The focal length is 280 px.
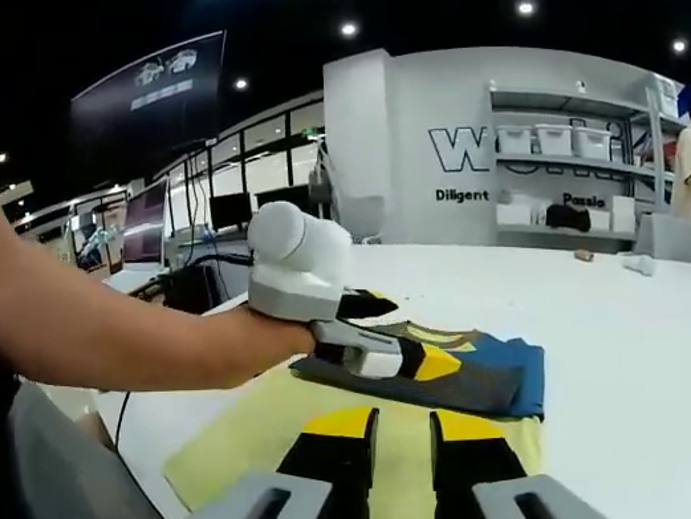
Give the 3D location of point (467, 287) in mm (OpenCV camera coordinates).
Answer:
(291, 65, 623)

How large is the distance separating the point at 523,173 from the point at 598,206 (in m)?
0.844

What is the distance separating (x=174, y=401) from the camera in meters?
0.323

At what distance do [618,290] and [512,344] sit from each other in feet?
1.512

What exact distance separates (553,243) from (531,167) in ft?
2.441

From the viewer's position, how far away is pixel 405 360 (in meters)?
0.221

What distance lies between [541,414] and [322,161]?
273.5cm

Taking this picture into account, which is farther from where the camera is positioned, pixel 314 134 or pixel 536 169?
pixel 314 134

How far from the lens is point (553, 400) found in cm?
22.7

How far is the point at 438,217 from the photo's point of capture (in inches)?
104.10

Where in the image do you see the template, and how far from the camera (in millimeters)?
(235,444), 245 millimeters

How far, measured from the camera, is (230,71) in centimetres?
276.2

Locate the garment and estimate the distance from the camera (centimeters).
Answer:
[482, 370], 30.3 centimeters

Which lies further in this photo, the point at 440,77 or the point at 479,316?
the point at 440,77

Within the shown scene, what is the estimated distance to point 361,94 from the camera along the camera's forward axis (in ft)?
8.093

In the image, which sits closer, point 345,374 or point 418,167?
point 345,374

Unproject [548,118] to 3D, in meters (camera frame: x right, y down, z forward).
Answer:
(1.797, -1.388, 1.860)

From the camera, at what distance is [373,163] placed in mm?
2565

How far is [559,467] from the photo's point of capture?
0.468ft
